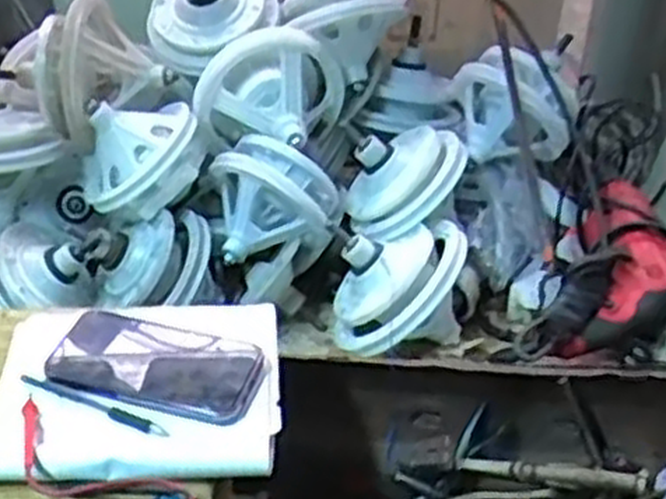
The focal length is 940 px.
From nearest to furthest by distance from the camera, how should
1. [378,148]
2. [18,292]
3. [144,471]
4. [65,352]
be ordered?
[144,471], [65,352], [18,292], [378,148]

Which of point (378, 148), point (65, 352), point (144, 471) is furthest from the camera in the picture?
point (378, 148)

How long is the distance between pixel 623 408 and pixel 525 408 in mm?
92

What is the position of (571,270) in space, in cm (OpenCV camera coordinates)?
(23.2, 2.0, 93.4)

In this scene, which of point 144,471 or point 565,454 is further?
point 565,454

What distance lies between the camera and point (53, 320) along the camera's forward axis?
0.783 m

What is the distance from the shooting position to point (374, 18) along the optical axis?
1009 millimetres

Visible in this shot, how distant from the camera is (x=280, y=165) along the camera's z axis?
96.2 cm

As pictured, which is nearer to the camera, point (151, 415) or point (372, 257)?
point (151, 415)

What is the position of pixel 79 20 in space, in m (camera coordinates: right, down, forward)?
(-0.256, -0.232, 0.938)

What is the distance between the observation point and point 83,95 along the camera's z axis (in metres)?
0.960

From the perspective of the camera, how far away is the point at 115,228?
1.018m

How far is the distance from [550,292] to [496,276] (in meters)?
0.099

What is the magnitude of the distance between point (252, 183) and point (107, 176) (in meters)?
0.152

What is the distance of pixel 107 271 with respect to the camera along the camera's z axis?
3.171 feet

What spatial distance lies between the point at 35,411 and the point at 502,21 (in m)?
0.602

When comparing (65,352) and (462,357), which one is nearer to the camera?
(65,352)

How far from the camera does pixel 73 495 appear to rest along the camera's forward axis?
2.114 ft

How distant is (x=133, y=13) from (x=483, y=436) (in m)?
0.836

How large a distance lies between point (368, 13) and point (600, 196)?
12.61 inches

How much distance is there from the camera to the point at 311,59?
3.332 feet

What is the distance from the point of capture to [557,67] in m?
1.021

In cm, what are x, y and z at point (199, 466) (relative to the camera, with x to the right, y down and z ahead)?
(-9.4, 15.2, 65.6)
